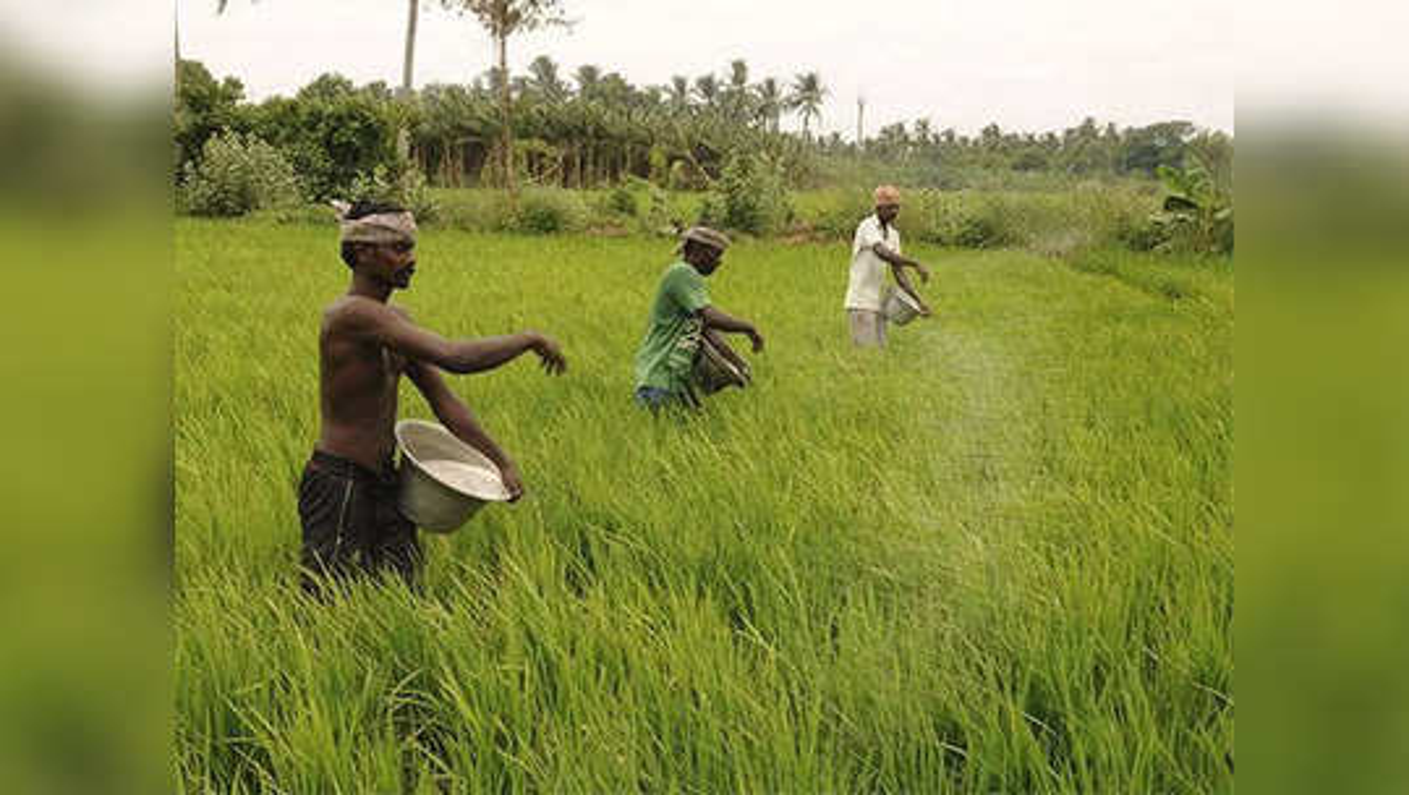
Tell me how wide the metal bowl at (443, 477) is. 0.34 m
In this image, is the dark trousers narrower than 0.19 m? nope
